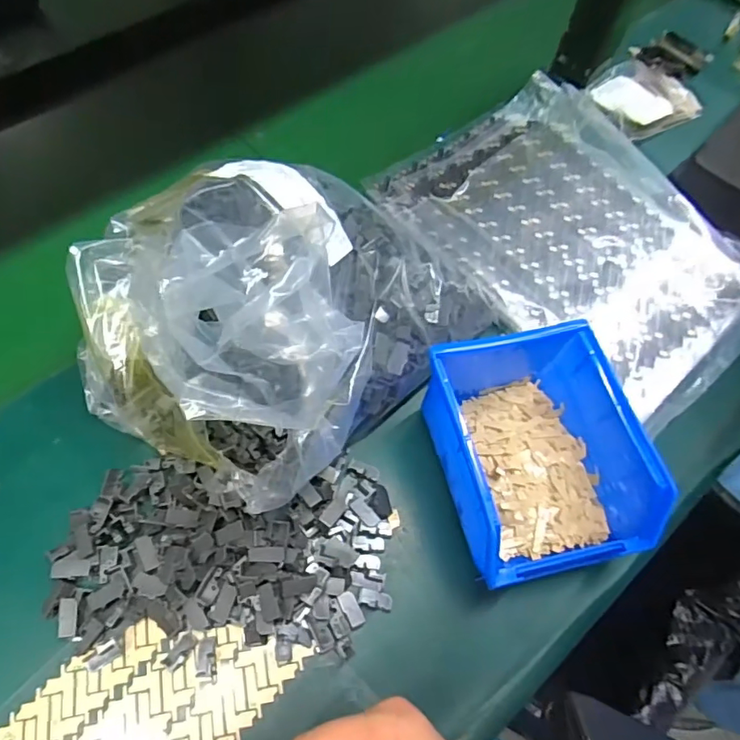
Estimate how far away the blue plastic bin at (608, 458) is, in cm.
32.7
